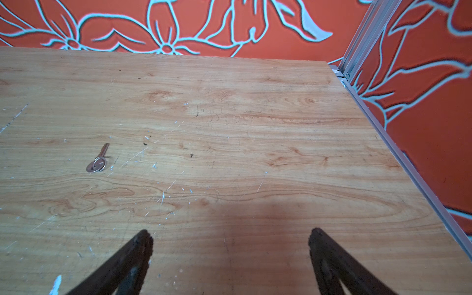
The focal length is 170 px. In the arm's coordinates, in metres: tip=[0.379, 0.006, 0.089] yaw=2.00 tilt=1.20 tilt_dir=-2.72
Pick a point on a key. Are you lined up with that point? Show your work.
Key: pixel (97, 165)
Spot straight below the gripper: (227, 261)
Offset right in the picture ≈ -0.162 m
Offset up in the picture ≈ 0.095 m
Picture right, in the arm's axes = (cos(yaw), sin(yaw)) = (cos(2.00), sin(2.00)) = (-0.416, 0.909)
Picture up, in the arm's axes = (-sin(yaw), cos(yaw)) = (-0.909, -0.416)
Move = offset right * picture right + offset up * picture up = -0.162 * (-0.416, 0.909) + 0.095 * (-0.909, -0.416) = (-0.019, -0.187) m
Goal = tip + move = (0.379, 0.006) + (-0.019, -0.187) = (0.360, -0.181) m
Length of the move = sqrt((-0.019)^2 + (-0.187)^2) = 0.188 m
Lined up (within 0.02 m)? 0.188 >= 0.02, so no
